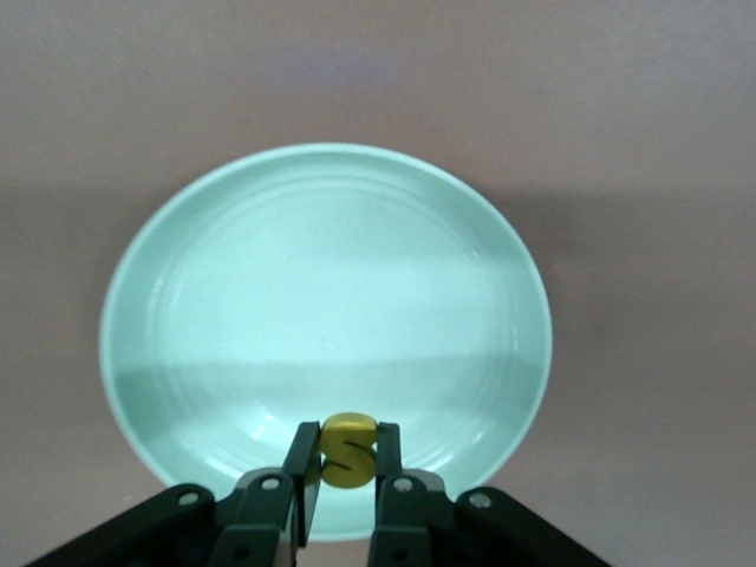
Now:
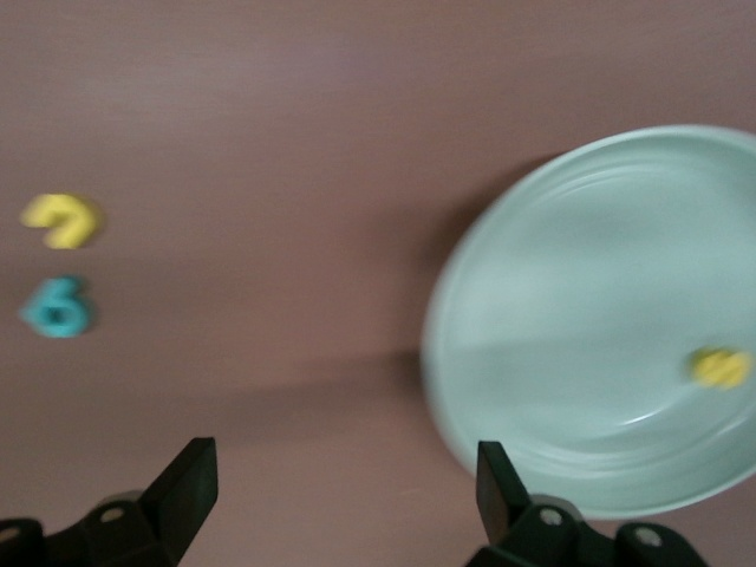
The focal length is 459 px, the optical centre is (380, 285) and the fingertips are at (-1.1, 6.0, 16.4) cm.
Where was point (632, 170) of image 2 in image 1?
[342, 186]
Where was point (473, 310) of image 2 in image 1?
[156, 314]
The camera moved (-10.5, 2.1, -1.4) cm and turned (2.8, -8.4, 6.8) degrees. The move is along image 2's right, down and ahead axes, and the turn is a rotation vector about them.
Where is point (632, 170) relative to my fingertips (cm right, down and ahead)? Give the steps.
Match in image 1: (342, 186)
Lens distortion: small
Without the rotation = (342, 186) rotated by (-2.8, 8.4, -6.8) degrees = (399, 211)
Disparity in x = 399 − 632 = -233 px
Pixels from centre = 399 − 380 = 19 px
Depth = (focal length × move right − pixels from centre × move ahead) / disparity = (459 × (-10.5) − 19 × (-1.4)) / (-233) = (-4819.5 − (-26.6)) / (-233) = -4792.9 / (-233) = 20.6 cm
Right of the camera = (x − centre x) × depth / focal length = (632 − 380) × 20.6 / 459 = 11.3 cm
Down from the camera = (y − centre y) × depth / focal length = (170 − 285) × 20.6 / 459 = -5.2 cm
From the fingertips = (right, down, depth) − fingertips = (11.3, -5.2, 20.6) − (-1.1, 6.0, 16.4) = (12.4, -11.2, 4.2) cm
Between the fingers? no
